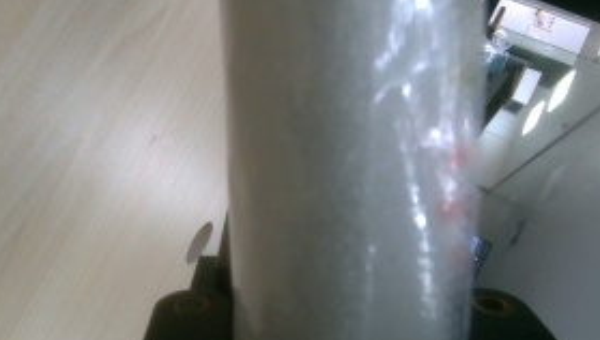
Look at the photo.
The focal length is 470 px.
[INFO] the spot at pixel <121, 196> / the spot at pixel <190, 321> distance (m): 0.269
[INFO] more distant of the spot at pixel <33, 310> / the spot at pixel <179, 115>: spot at pixel <179, 115>
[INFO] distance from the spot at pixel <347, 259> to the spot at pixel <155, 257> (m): 0.396
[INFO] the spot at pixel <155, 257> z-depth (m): 0.424
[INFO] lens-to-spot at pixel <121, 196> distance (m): 0.319
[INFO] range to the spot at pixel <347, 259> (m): 0.061
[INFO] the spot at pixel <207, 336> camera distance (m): 0.070
